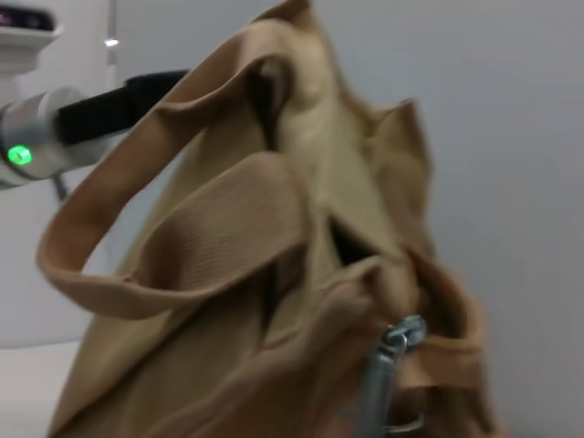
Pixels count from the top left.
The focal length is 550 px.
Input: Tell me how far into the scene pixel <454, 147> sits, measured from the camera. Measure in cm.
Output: about 59.8 cm
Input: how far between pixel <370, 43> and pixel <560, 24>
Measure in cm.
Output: about 21.8 cm
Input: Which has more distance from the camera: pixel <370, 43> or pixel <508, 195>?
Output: pixel <370, 43>
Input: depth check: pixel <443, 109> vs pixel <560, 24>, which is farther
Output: pixel <443, 109>
